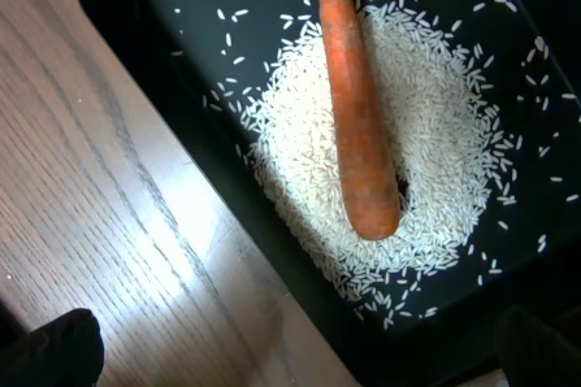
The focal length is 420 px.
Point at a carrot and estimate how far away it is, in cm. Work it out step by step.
Position in the image: (365, 166)
Edges: (333, 109), (377, 102)
Apparent size = sqrt((377 - 333)^2 + (109 - 102)^2) = 45 px
Physical size: about 2.2 cm
Distance from the camera = focal length * physical size / apparent size = 420 * 2.2 / 45 = 20.5 cm
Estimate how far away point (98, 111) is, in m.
0.24
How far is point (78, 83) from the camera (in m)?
0.24
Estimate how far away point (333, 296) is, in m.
0.25
